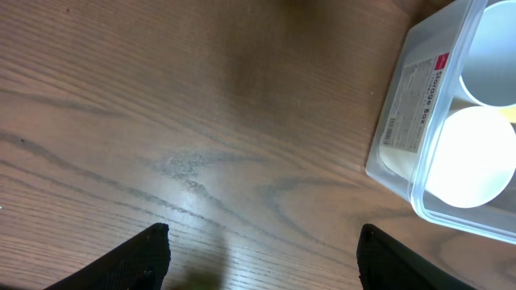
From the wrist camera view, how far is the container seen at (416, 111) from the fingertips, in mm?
186mm.

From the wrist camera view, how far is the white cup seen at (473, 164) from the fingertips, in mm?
194mm.

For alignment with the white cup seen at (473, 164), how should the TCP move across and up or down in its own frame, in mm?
162mm to the right / 28mm down.

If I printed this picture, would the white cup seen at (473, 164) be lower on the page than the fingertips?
No.

